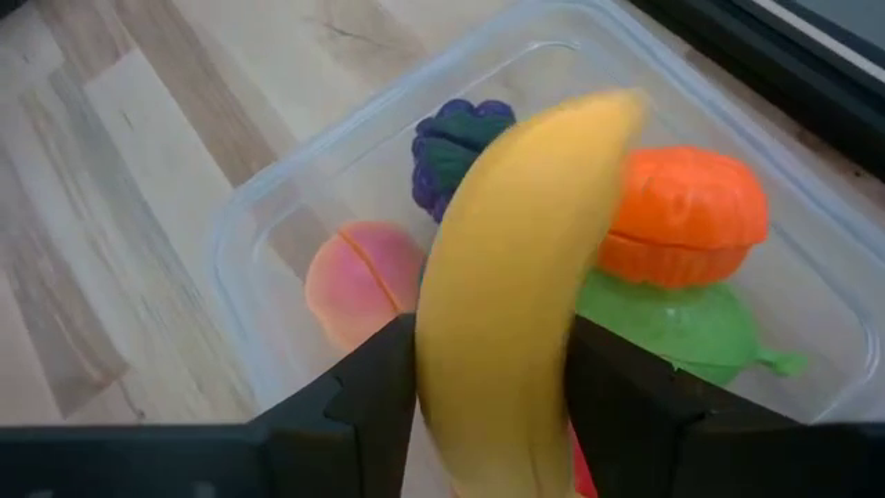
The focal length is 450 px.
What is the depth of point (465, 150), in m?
0.15
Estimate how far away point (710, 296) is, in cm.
13.9
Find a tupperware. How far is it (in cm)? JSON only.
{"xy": [263, 220], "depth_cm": 23.3}
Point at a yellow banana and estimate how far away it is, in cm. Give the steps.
Pixel: (515, 263)
Endpoints: (425, 272), (575, 299)
Size in pixels = sqrt((575 - 425)^2 + (299 - 272)^2) = 152 px
Actual size ≈ 2.9 cm
Depth = focal length * actual size / size in pixels = 450 * 2.9 / 152 = 8.6 cm
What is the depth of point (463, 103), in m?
0.16
